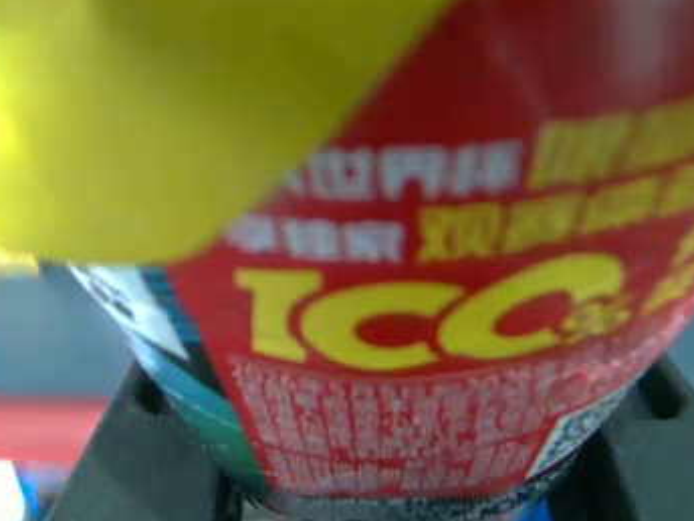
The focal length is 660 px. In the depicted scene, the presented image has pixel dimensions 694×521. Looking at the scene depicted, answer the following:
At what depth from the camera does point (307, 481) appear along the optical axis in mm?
69

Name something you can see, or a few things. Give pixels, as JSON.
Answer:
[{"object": "tall chips can", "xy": [493, 283]}]

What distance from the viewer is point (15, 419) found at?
0.370m

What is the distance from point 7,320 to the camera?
1.388ft

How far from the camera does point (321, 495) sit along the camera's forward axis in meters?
0.072

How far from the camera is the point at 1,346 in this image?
0.405 meters
